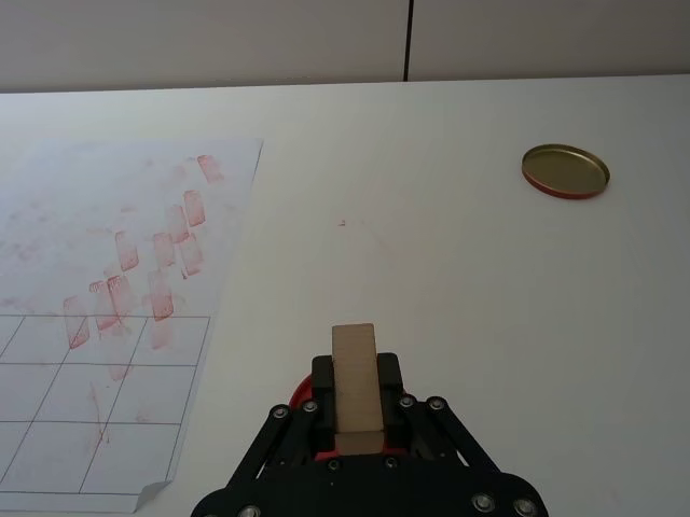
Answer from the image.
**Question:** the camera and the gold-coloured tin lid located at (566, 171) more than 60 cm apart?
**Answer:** No.

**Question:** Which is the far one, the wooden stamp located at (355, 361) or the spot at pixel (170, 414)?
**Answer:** spot at pixel (170, 414)

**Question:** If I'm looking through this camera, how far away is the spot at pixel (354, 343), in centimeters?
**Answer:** 16.9

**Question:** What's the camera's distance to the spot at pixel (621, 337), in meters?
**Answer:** 0.246

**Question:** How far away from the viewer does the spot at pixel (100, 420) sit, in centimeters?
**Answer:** 22.7

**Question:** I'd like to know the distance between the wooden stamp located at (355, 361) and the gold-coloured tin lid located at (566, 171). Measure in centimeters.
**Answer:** 26.4

